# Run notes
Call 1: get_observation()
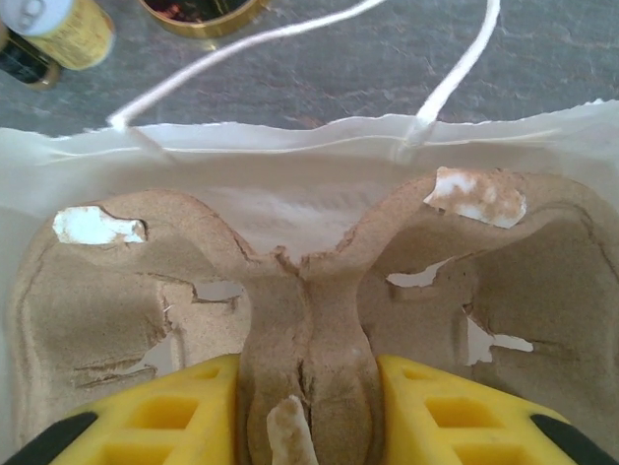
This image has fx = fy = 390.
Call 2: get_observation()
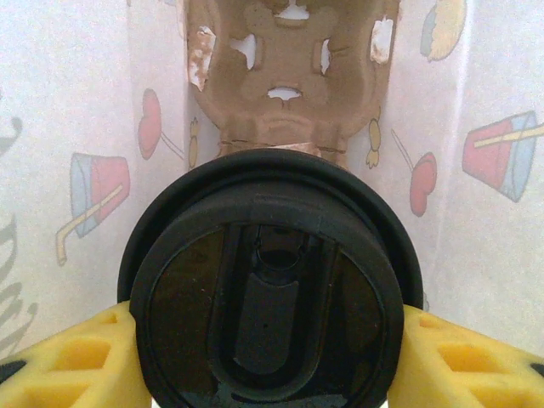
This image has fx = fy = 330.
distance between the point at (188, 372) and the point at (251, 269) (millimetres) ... 30
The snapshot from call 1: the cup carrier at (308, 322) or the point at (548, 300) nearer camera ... cup carrier at (308, 322)
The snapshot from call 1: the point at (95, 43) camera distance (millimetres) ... 386
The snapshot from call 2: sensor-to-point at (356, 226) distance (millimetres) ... 83
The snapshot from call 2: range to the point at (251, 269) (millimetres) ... 82
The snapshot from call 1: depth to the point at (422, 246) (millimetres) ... 102
